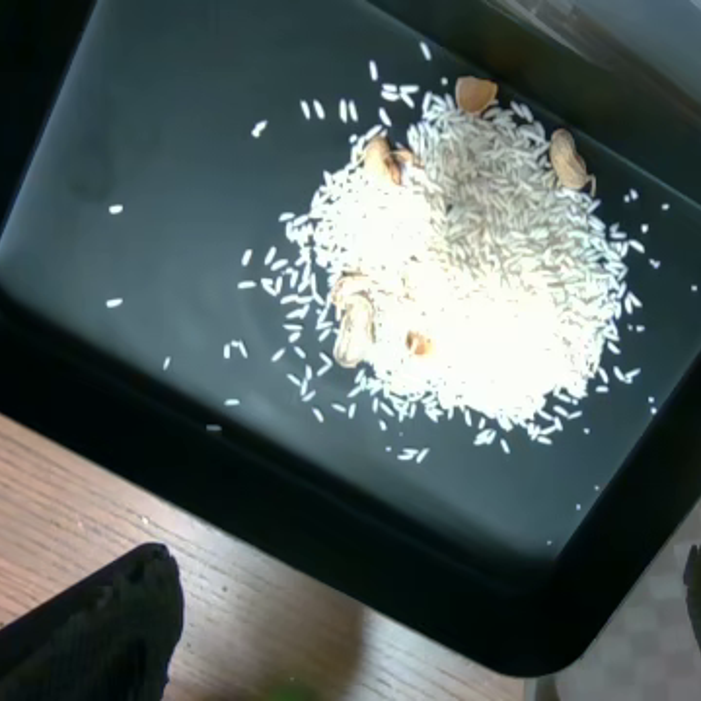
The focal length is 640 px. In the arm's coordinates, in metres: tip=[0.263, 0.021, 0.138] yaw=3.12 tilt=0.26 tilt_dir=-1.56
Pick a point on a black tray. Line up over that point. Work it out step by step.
Black tray: at (491, 544)
Going straight down, the gripper lands at: (430, 365)
Offset right in the picture ≈ 0.026 m
Offset up in the picture ≈ -0.075 m
Picture right, in the arm's axes = (cos(yaw), sin(yaw)) = (cos(3.12), sin(3.12)) = (-1.000, 0.022)
Picture up, in the arm's axes = (-sin(yaw), cos(yaw)) = (-0.022, -1.000)
Move = offset right × picture right + offset up × picture up = 0.026 × (-1.000, 0.022) + (-0.075) × (-0.022, -1.000) = (-0.024, 0.076) m
Goal = tip + move = (0.263, 0.021) + (-0.024, 0.076) = (0.239, 0.097) m
Length of the move = √((-0.024)² + 0.076²) = 0.080 m
Lined up before the move (within 0.02 m)? 0.080 ≥ 0.02, so no
